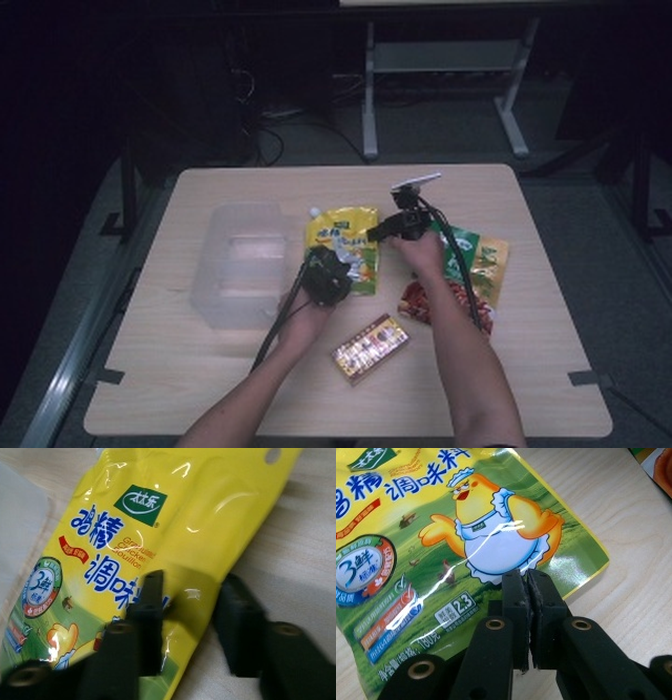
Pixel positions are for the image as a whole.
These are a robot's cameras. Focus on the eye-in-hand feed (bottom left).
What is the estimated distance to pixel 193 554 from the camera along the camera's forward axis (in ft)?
0.31

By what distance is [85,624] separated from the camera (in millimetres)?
118

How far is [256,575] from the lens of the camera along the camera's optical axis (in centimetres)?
10.7

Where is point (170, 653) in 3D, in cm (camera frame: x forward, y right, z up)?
(9.0, 0.1, -3.0)

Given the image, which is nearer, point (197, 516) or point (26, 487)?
point (197, 516)

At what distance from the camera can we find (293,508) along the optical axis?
0.346 feet

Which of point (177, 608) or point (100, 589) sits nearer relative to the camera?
point (177, 608)

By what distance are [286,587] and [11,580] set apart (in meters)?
0.22

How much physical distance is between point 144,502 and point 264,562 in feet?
0.22

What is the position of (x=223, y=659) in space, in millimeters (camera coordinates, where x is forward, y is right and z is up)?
(106, 24, -38)

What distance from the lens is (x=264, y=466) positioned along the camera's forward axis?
0.09m

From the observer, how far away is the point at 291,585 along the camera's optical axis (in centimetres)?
9.9

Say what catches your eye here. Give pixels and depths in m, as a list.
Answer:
- pouch (162, 523): 0.114 m

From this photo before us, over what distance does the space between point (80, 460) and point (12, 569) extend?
0.11m

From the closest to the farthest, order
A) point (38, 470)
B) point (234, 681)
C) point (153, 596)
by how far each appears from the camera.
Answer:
point (153, 596) < point (234, 681) < point (38, 470)

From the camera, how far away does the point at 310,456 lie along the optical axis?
107 mm

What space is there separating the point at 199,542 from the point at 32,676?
0.07 m

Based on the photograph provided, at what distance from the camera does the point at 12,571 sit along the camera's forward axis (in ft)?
0.68
